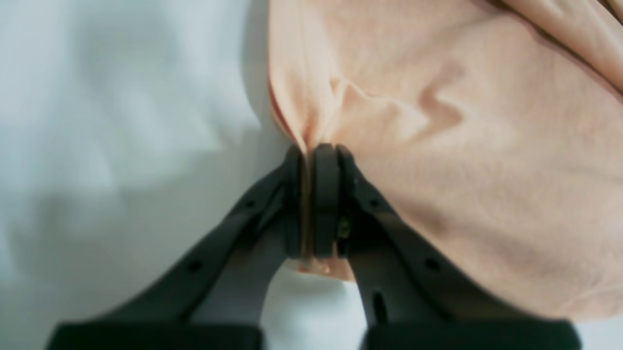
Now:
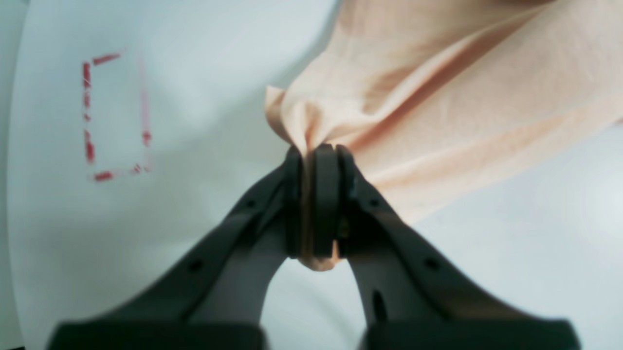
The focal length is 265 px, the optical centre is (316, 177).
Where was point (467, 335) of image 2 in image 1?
on the gripper
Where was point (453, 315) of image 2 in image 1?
on the gripper
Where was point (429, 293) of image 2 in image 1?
on the gripper
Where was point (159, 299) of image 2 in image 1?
on the gripper
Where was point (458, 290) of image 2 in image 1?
on the gripper
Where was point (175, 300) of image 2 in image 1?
on the gripper
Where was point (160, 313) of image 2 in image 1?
on the gripper
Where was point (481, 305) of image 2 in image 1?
on the gripper
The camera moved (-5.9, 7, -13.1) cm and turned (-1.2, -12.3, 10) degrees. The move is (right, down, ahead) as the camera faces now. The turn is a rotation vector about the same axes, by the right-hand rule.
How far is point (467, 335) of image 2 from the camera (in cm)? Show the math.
Match in image 1: it moves with the camera, so can't triangulate
Estimated depth ≈ 4.2 cm
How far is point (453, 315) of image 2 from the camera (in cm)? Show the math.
Match in image 1: it moves with the camera, so can't triangulate
Estimated depth ≈ 4.9 cm
